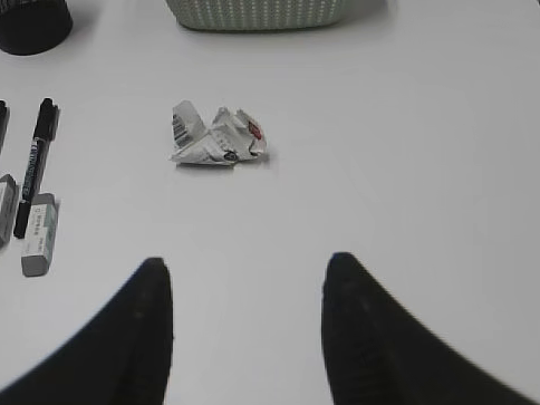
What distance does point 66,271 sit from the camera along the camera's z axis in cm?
36.8

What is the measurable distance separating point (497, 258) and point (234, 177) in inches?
7.38

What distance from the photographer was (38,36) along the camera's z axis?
1.602 feet

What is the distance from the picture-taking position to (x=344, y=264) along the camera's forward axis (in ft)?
0.373

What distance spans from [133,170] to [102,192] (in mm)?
29

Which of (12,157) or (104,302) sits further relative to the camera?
(12,157)

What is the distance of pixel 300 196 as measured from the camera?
0.397 metres

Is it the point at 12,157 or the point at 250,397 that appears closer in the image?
the point at 250,397

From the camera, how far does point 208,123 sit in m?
0.443

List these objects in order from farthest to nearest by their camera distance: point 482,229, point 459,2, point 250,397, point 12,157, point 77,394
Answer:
point 459,2
point 12,157
point 482,229
point 250,397
point 77,394

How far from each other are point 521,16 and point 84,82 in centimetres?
39.6

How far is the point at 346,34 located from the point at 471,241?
0.229 m

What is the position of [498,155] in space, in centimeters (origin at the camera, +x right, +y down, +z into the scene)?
(16.9, -3.5, 41.3)

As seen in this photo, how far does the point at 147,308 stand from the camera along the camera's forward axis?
0.311ft

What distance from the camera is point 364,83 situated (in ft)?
1.513

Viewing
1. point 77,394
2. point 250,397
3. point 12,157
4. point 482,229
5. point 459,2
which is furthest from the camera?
point 459,2

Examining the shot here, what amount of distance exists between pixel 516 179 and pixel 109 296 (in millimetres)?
294

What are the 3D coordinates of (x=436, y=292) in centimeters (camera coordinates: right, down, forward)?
(10.5, 5.7, 35.1)

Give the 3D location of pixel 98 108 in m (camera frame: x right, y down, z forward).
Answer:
(-0.143, -0.079, 0.453)

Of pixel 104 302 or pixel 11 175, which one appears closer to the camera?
pixel 104 302

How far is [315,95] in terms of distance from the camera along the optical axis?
45.5 centimetres

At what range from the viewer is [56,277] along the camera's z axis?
365 millimetres

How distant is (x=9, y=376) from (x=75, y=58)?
286mm
